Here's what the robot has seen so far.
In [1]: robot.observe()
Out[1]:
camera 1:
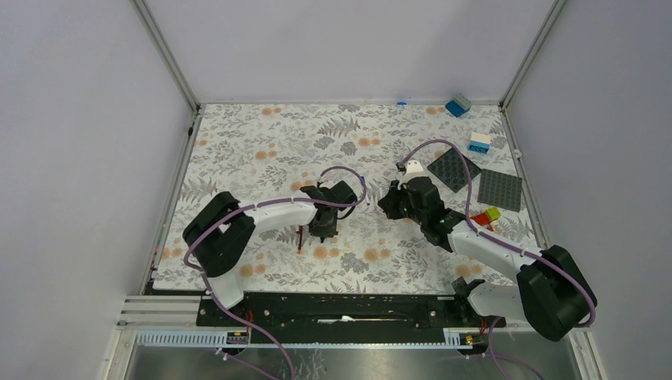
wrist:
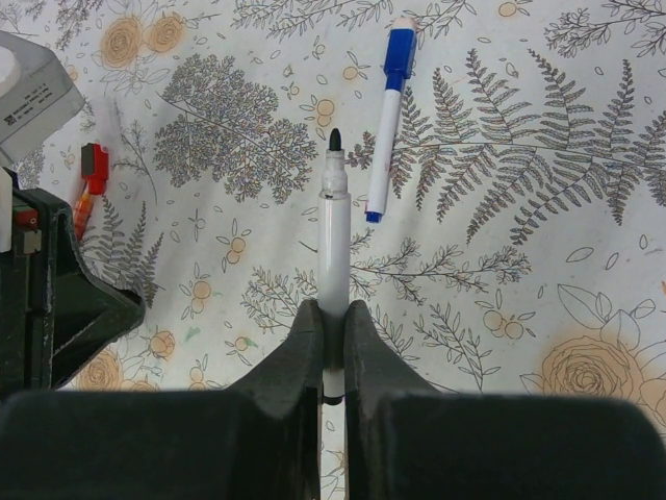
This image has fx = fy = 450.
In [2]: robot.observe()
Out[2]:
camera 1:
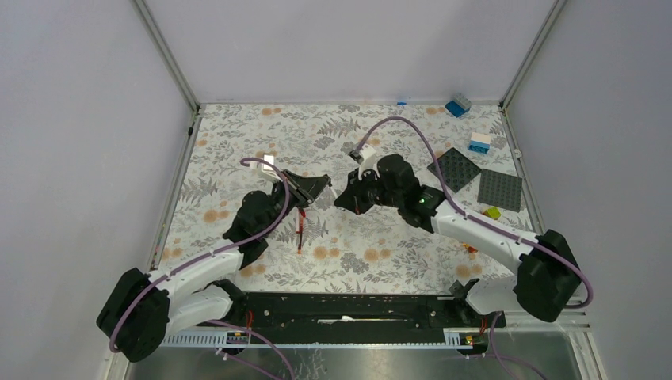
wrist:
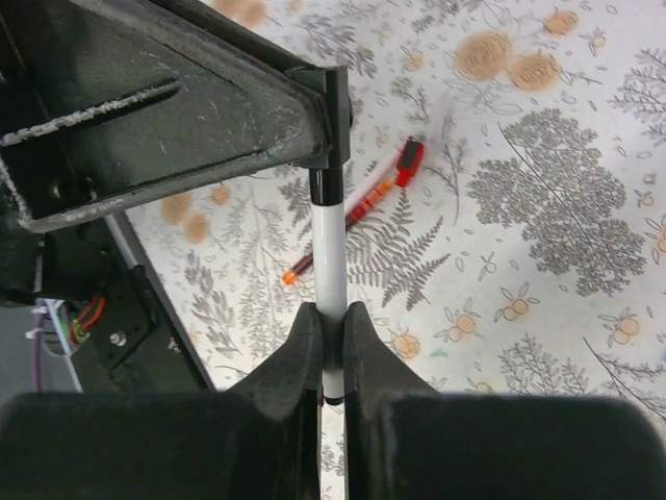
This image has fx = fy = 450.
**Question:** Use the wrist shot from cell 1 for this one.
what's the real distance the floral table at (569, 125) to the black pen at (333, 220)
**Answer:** Somewhere around 0.156 meters.

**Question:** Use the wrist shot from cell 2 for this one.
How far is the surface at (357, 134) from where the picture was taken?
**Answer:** Roughly 0.367 meters.

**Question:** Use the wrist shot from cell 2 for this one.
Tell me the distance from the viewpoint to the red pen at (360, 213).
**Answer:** The depth is 0.346 meters.

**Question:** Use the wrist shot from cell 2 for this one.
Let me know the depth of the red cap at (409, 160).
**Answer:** 0.330 meters from the camera.

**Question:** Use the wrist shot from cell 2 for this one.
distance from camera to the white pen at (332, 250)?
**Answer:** Close to 0.121 meters.

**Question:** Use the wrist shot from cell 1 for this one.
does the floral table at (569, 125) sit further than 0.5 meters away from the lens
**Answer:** No.

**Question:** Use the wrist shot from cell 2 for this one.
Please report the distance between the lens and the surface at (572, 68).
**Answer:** Its depth is about 0.303 meters.

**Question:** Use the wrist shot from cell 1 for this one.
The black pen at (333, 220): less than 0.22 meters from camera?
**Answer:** Yes.

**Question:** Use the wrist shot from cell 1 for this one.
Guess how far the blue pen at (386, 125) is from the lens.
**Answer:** The depth is 0.238 meters.

